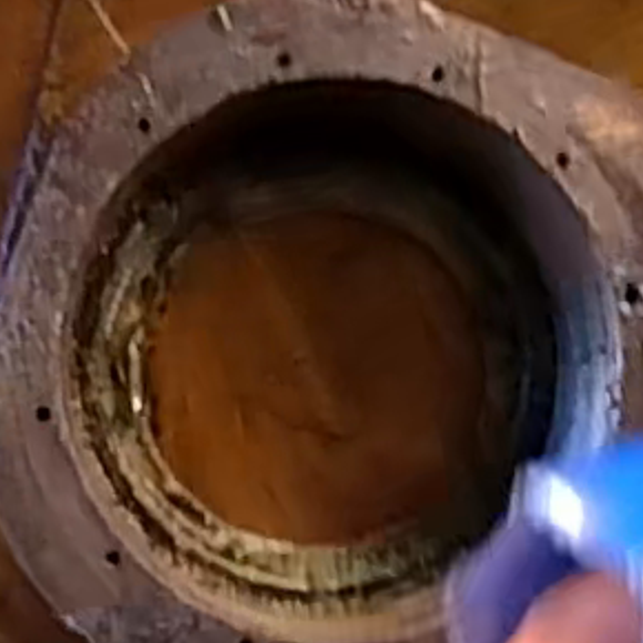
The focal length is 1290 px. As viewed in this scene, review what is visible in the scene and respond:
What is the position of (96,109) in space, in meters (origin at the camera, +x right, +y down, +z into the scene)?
(-0.090, -0.084, 0.513)

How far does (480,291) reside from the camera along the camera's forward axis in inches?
24.97

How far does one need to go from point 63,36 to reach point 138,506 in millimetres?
232

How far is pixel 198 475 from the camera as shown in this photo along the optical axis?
2.038 feet

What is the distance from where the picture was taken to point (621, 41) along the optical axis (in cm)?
67.0

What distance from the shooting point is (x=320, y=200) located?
0.632 meters

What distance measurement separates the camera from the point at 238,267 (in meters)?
0.629

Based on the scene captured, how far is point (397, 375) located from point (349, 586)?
10.7 cm

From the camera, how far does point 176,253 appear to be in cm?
62.4

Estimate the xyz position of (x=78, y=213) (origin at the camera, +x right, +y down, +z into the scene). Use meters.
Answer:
(-0.096, -0.042, 0.509)

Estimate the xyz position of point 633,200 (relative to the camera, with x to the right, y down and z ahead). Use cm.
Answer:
(12.8, -4.9, 54.0)

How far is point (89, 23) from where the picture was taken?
24.89 inches

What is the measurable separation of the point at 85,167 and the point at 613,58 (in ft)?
0.978

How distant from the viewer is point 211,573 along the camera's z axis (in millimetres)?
589

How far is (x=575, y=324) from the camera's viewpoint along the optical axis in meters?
0.582
